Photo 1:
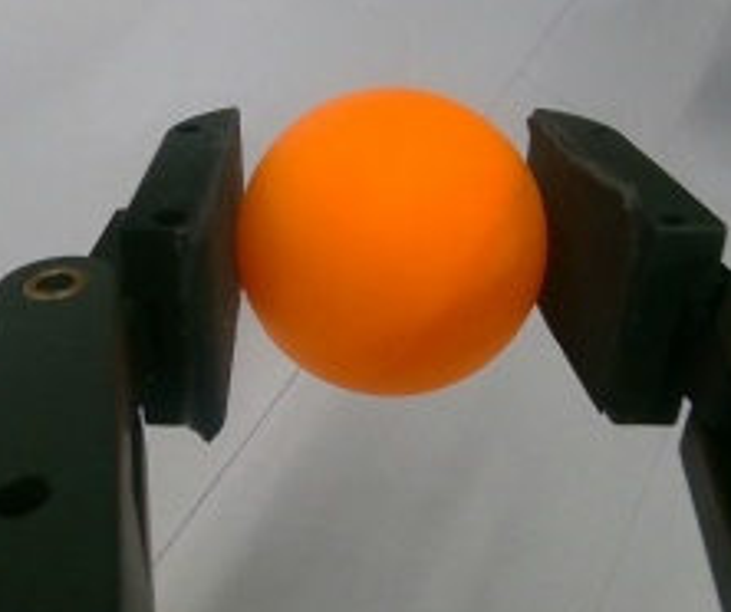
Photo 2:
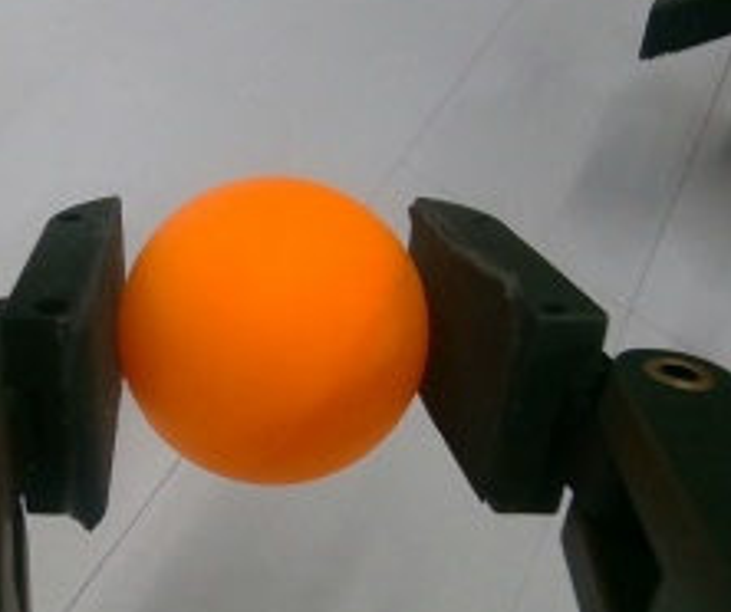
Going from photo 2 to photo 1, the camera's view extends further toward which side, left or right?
left
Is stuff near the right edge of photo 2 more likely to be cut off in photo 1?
yes
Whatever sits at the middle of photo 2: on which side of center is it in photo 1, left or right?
right
